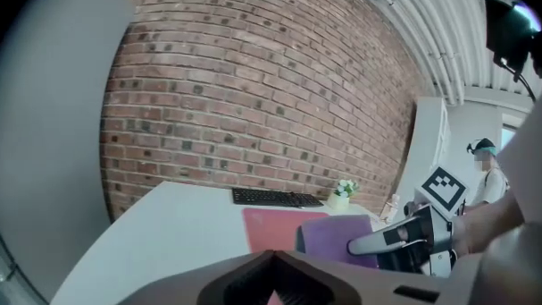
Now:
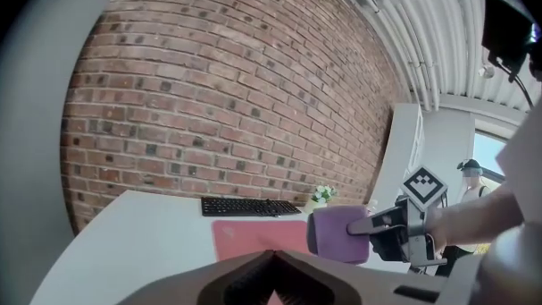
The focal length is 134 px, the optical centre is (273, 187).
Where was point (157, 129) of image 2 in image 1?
[192, 127]
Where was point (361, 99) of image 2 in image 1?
[382, 94]
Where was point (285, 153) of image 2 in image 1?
[308, 148]
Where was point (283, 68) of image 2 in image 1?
[304, 68]
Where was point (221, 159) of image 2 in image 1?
[250, 154]
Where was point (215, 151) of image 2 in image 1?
[244, 147]
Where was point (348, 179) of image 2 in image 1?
[372, 175]
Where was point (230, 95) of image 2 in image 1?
[256, 95]
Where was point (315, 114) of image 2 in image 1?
[337, 110]
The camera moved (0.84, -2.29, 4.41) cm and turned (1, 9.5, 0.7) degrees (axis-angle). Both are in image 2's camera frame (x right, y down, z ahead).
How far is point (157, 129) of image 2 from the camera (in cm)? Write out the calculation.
In image 1: (192, 127)
Lens distortion: too large to triangulate
Depth by eye ~ 37.6 cm
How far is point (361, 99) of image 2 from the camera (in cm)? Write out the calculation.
In image 1: (382, 94)
Lens distortion: too large to triangulate
Depth by eye ~ 80.9 cm
